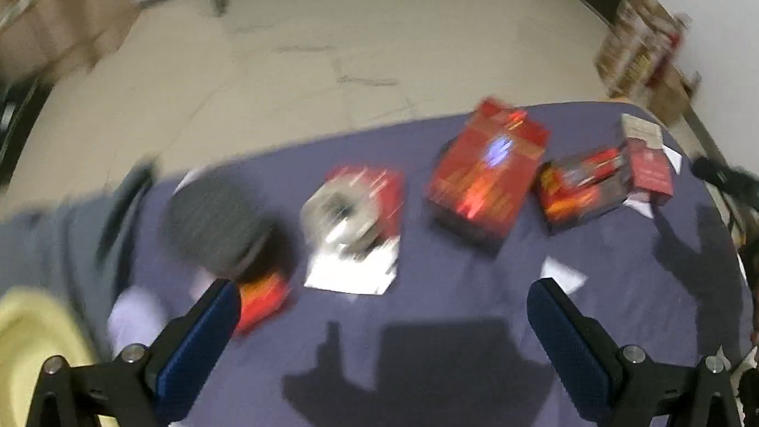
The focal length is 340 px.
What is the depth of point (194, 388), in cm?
6.5
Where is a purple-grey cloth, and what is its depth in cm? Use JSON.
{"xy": [441, 372], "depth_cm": 20.3}
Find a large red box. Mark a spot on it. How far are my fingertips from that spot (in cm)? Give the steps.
Where the fingertips would meet: at (381, 267), depth ≈ 13.1 cm
Large red box: at (482, 174), depth ≈ 19.2 cm
Forward = object depth - fingertip depth = 19.2 - 13.1 = 6.1 cm
Right of the fingertips ≈ 5.9 cm
Down from the fingertips ≈ -3.7 cm
Total distance = √(forward² + right² + down²) = √(6.1² + 5.9² + (-3.7)²) = 9.3 cm
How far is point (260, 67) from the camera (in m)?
1.03
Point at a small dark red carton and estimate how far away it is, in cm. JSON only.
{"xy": [650, 165], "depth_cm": 26.2}
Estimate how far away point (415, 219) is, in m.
0.26
